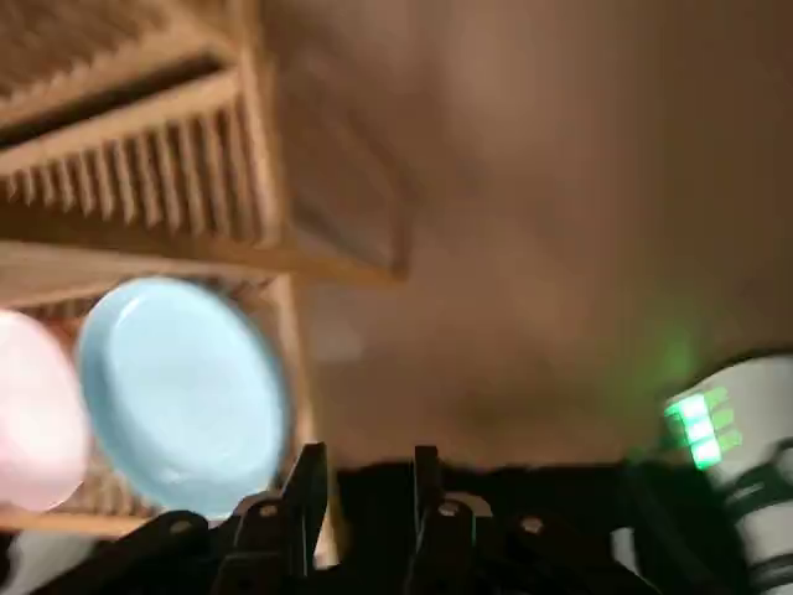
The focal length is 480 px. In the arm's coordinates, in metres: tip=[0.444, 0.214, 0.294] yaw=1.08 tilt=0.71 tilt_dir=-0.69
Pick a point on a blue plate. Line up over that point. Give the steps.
Blue plate: pixel (186, 396)
Spot straight below the gripper: (453, 90)
Gap right in the image ≈ -0.180 m
Gap up in the image ≈ -0.170 m
Image right, in the arm's axes = (cos(yaw), sin(yaw)) = (cos(1.08), sin(1.08)) = (0.471, 0.882)
Image up, in the arm's axes = (-sin(yaw), cos(yaw)) = (-0.882, 0.471)
Move = gap right × image right + gap up × image up = -0.180 × (0.471, 0.882) + (-0.170) × (-0.882, 0.471) = (0.065, -0.239) m
New position = tip + move = (0.444, 0.214) + (0.065, -0.239) = (0.509, -0.025) m
Length of the move = √(0.065² + (-0.239)²) = 0.248 m
Lined up to begin with (within 0.02 m)? 0.248 ≥ 0.02, so no
